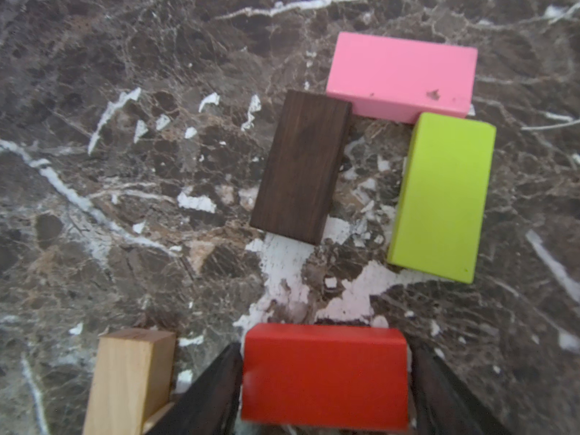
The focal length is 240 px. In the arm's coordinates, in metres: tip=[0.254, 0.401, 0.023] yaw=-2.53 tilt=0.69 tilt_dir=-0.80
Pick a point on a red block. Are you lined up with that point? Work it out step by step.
Red block: pixel (324, 376)
Going straight down, the gripper lands at: (326, 357)
Error right in the image ~ 0.000 m
Error up in the image ~ -0.004 m
Image right, in the arm's axes = (cos(yaw), sin(yaw)) = (cos(-2.53), sin(-2.53)) = (-0.819, -0.574)
Image up, in the arm's axes = (-sin(yaw), cos(yaw)) = (0.574, -0.819)
Move = error right * image right + error up * image up = 0.000 * (-0.819, -0.574) + (-0.004) * (0.574, -0.819) = (-0.002, 0.003) m
New position = tip + move = (0.254, 0.401) + (-0.002, 0.003) = (0.252, 0.404) m
Distance to move = sqrt((-0.002)**2 + 0.003**2) = 0.004 m
Lined up (within 0.02 m)? 0.004 < 0.02, so yes
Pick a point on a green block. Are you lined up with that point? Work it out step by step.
Green block: pixel (443, 196)
Going straight down, the gripper lands at: (326, 357)
Error right in the image ~ 0.046 m
Error up in the image ~ 0.058 m
Image right, in the arm's axes = (cos(yaw), sin(yaw)) = (cos(-2.53), sin(-2.53)) = (-0.819, -0.574)
Image up, in the arm's axes = (-sin(yaw), cos(yaw)) = (0.574, -0.819)
Move = error right * image right + error up * image up = 0.046 * (-0.819, -0.574) + 0.058 * (0.574, -0.819) = (-0.004, -0.074) m
New position = tip + move = (0.254, 0.401) + (-0.004, -0.074) = (0.250, 0.327) m
Distance to move = sqrt((-0.004)**2 + (-0.074)**2) = 0.074 m
Lined up (within 0.02 m)? 0.074 >= 0.02, so no
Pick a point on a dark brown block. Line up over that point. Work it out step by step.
Dark brown block: pixel (300, 168)
Going straight down, the gripper lands at: (326, 357)
Error right in the image ~ -0.011 m
Error up in the image ~ 0.070 m
Image right, in the arm's axes = (cos(yaw), sin(yaw)) = (cos(-2.53), sin(-2.53)) = (-0.819, -0.574)
Image up, in the arm's axes = (-sin(yaw), cos(yaw)) = (0.574, -0.819)
Move = error right * image right + error up * image up = -0.011 * (-0.819, -0.574) + 0.070 * (0.574, -0.819) = (0.049, -0.051) m
New position = tip + move = (0.254, 0.401) + (0.049, -0.051) = (0.303, 0.350) m
Distance to move = sqrt(0.049**2 + (-0.051)**2) = 0.071 m
Lined up before moving (within 0.02 m)? 0.071 >= 0.02, so no
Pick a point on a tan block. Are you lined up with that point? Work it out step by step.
Tan block: pixel (131, 380)
Going straight down, the gripper lands at: (326, 357)
Error right in the image ~ -0.079 m
Error up in the image ~ -0.010 m
Image right, in the arm's axes = (cos(yaw), sin(yaw)) = (cos(-2.53), sin(-2.53)) = (-0.819, -0.574)
Image up, in the arm's axes = (-sin(yaw), cos(yaw)) = (0.574, -0.819)
Move = error right * image right + error up * image up = -0.079 * (-0.819, -0.574) + (-0.010) * (0.574, -0.819) = (0.059, 0.054) m
New position = tip + move = (0.254, 0.401) + (0.059, 0.054) = (0.313, 0.455) m
Distance to move = sqrt(0.059**2 + 0.054**2) = 0.080 m
Lined up (within 0.02 m)? 0.080 >= 0.02, so no
